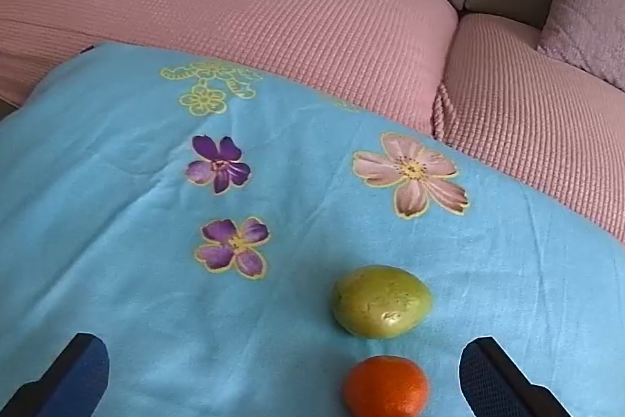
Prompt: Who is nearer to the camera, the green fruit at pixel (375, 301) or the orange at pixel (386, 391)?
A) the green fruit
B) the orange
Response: B

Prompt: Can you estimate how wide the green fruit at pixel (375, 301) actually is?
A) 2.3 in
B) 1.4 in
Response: B

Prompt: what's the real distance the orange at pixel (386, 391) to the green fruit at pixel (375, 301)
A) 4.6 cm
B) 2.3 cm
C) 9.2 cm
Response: A

